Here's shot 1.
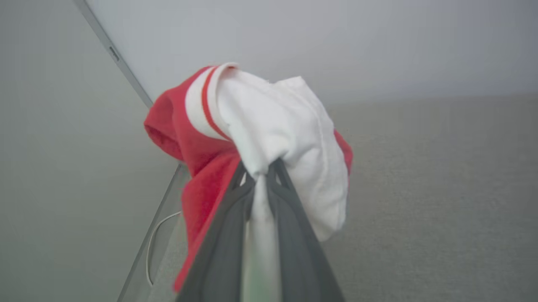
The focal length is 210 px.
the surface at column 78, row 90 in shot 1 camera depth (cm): 45
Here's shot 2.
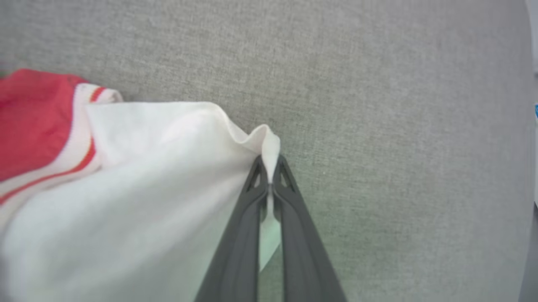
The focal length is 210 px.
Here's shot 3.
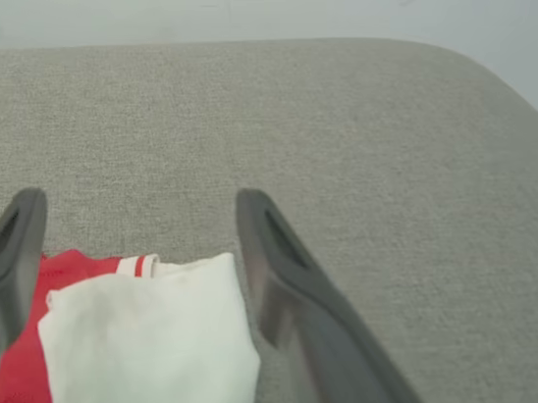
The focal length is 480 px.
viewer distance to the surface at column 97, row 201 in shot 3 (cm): 25
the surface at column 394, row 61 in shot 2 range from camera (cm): 13
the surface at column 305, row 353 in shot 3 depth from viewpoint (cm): 8
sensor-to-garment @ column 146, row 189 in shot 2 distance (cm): 9
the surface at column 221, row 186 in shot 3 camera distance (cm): 27
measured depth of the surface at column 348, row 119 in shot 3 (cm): 34
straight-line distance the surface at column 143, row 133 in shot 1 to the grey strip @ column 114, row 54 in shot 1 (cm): 23
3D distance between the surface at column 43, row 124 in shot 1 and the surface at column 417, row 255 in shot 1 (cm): 66
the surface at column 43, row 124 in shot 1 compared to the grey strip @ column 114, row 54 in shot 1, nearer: surface at column 43, row 124 in shot 1
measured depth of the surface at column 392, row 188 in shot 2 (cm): 12
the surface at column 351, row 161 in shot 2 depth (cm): 12
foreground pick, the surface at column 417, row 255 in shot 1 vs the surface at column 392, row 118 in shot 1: surface at column 417, row 255 in shot 1
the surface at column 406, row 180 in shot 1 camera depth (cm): 26
